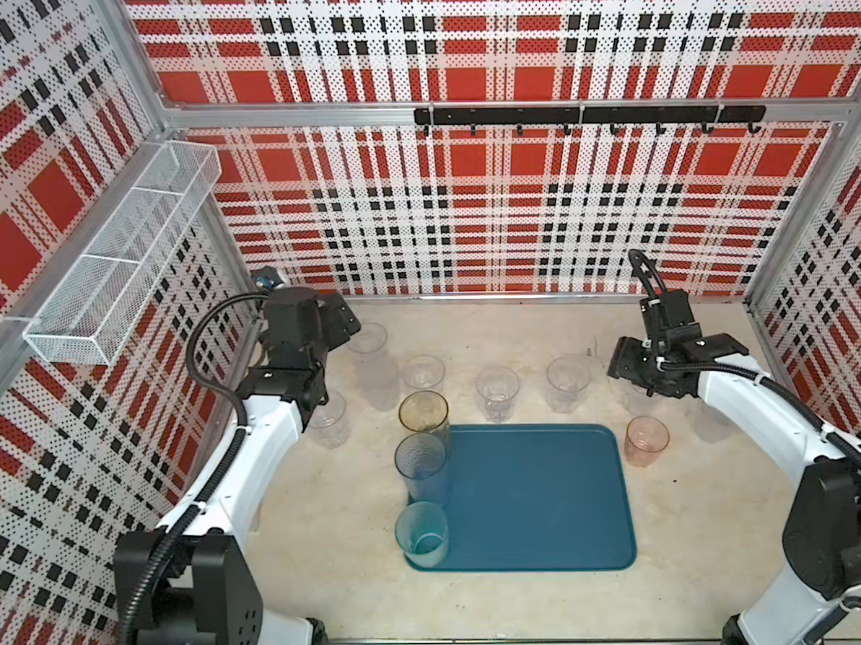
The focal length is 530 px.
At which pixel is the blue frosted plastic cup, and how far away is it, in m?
(421, 457), 0.893 m
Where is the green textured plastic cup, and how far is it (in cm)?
(422, 531), 87.1 cm
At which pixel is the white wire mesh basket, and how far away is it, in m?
(89, 317), 0.694 m
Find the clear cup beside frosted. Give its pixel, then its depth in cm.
(424, 371), 106.5 cm
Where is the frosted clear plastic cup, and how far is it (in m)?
(377, 374), 0.992 m
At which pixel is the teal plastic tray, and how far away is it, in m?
(561, 500), 0.916 m
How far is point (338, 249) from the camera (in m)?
1.179
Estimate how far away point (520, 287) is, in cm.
128.0
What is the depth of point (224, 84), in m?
0.886
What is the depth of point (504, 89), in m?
0.898
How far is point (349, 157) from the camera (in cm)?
99.8
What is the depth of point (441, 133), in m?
0.964
